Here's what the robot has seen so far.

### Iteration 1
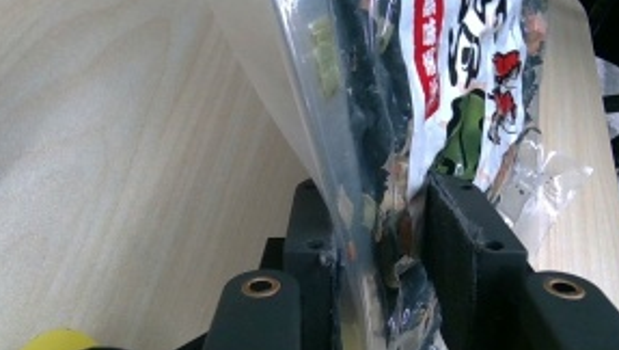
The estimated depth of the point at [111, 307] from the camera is 127 millimetres.

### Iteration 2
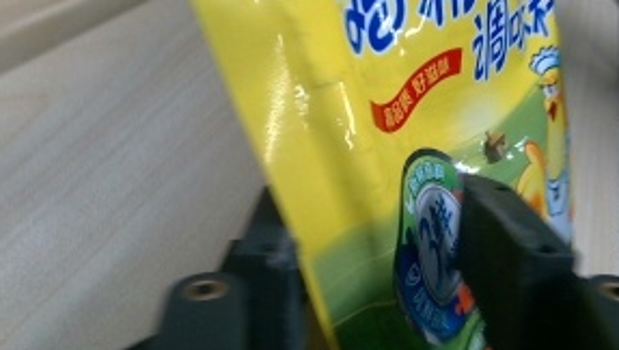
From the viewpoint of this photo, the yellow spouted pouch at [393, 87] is 89 millimetres away.
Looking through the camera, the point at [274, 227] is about 84 millimetres away.
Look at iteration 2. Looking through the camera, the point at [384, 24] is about 86 millimetres away.
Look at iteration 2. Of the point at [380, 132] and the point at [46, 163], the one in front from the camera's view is the point at [380, 132].
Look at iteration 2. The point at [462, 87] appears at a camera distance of 107 millimetres.
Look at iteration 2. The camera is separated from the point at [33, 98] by 154 millimetres.
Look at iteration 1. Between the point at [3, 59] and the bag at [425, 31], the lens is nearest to the bag at [425, 31].
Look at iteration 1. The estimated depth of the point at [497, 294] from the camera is 74 millimetres.
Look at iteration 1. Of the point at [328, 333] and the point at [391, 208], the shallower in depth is the point at [328, 333].
